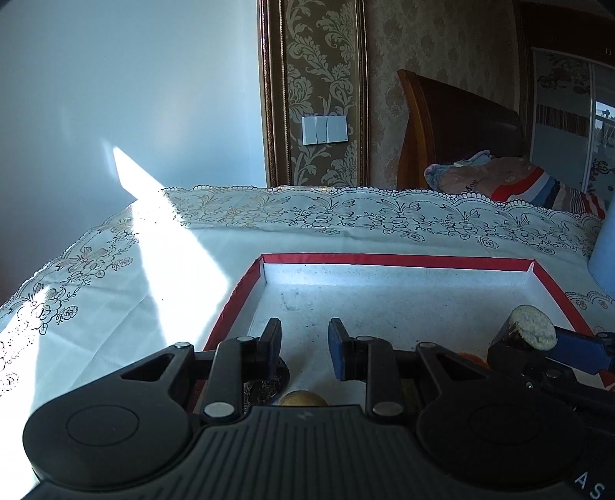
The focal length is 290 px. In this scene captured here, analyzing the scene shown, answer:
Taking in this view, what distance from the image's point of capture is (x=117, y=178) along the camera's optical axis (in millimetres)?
647

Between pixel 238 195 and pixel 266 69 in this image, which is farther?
pixel 266 69

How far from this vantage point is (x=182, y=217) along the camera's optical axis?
481 mm

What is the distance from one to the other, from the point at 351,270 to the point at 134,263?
28.7 cm

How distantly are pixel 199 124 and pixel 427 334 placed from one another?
2.467ft

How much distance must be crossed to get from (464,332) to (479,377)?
0.180 meters

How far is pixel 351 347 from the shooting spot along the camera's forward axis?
10.8cm

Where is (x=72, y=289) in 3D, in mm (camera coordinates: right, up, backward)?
(-308, -45, -289)

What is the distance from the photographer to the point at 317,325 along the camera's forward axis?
24.5 centimetres

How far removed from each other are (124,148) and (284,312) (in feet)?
2.234

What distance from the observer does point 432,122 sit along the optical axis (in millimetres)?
1027

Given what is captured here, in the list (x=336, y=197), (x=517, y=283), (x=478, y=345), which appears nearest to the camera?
(x=478, y=345)

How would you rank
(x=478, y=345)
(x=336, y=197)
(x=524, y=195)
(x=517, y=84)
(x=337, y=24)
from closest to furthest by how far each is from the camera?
(x=478, y=345) < (x=336, y=197) < (x=337, y=24) < (x=524, y=195) < (x=517, y=84)

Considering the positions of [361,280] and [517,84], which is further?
[517,84]

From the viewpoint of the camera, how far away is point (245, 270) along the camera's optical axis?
1.074 feet

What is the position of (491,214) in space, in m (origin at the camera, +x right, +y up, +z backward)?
(0.357, 0.078, -0.460)

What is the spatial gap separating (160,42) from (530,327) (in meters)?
0.892

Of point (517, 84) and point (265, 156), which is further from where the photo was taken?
point (517, 84)

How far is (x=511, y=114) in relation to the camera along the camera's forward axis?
1.667 m

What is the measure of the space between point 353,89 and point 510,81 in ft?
6.593

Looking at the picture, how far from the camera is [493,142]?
4.737ft

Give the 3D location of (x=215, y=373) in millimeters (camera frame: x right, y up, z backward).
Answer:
(-26, -35, -78)

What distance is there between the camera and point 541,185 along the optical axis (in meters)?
1.208
